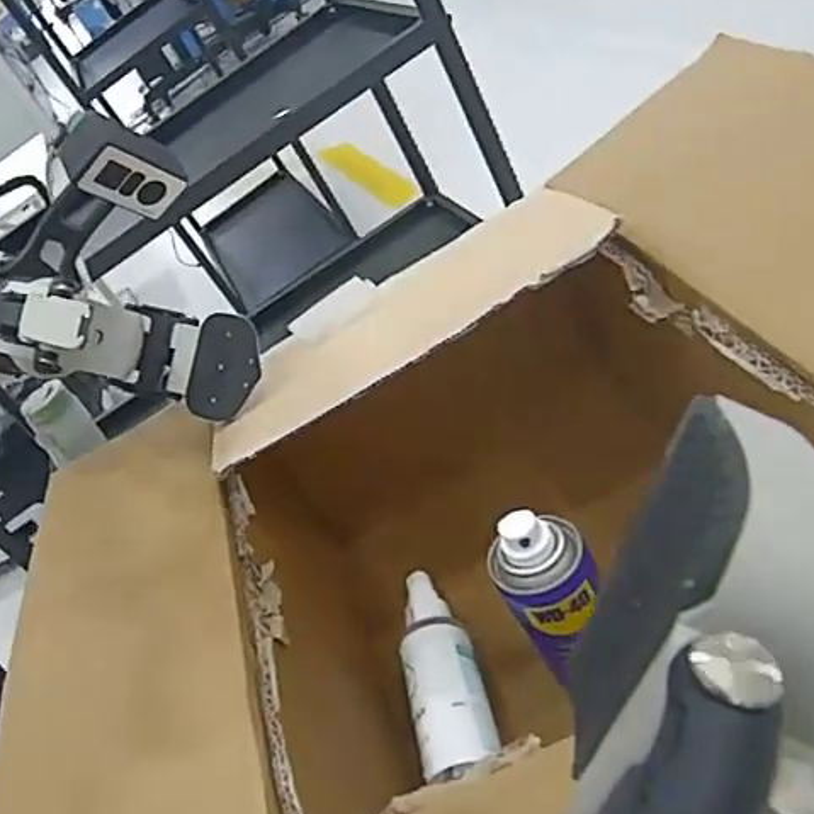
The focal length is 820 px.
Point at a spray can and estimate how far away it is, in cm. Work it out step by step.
Pixel: (541, 561)
Edges: (514, 611), (594, 560)
Size in pixels = √((594 - 514)² + (611 - 560)²) = 95 px
Real size ≈ 4.2 cm
Depth = focal length × real size / size in pixels = 820 × 4.2 / 95 = 36.3 cm
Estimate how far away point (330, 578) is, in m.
0.476
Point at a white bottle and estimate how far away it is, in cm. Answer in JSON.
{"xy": [451, 711], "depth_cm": 40.2}
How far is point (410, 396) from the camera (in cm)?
51.8
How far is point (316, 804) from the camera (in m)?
0.303
